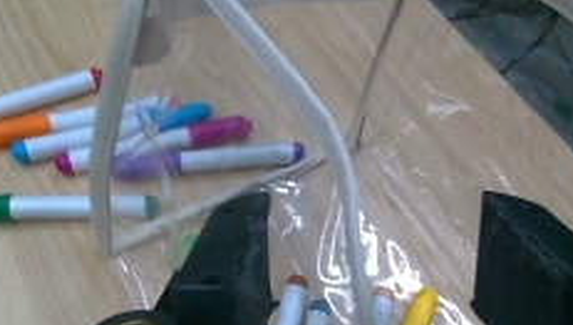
the depth at the spot at pixel (417, 256)?
36.8 centimetres.
How long would a straight line from the spot at pixel (413, 73) to the spot at pixel (442, 251) be?
18.1 centimetres.
What's the depth to the spot at pixel (442, 251)?
37.3 centimetres.
Is the spot at pixel (331, 33) farther from the camera than the spot at pixel (363, 137)? (yes/no)
Yes.
From the camera, how far is the spot at pixel (331, 204)?
38.5 centimetres.
